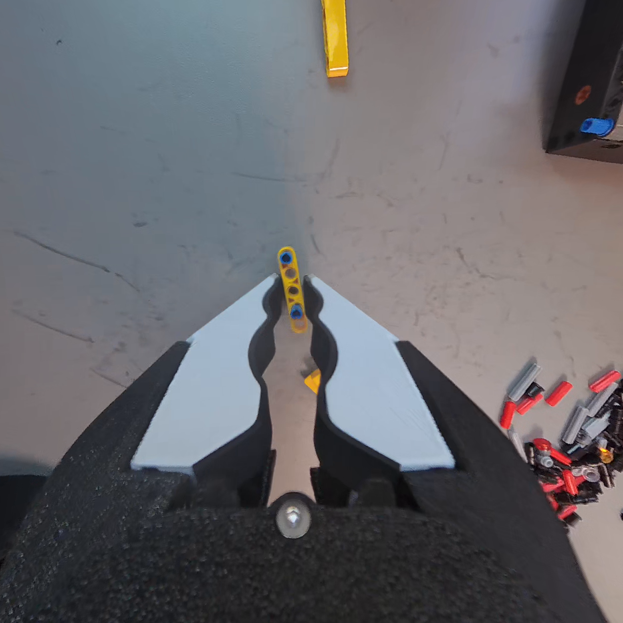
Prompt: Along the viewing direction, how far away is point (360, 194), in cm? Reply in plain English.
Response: The distance between the lens and point (360, 194) is 15.2cm.

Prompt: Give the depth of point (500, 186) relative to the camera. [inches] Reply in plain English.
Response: From where the picture was taken, point (500, 186) is about 6.2in away.

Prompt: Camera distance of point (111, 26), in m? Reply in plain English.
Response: The distance from the camera to point (111, 26) is 0.123m.

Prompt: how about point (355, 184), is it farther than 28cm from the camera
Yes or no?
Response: No.

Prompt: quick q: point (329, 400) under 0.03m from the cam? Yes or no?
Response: No.

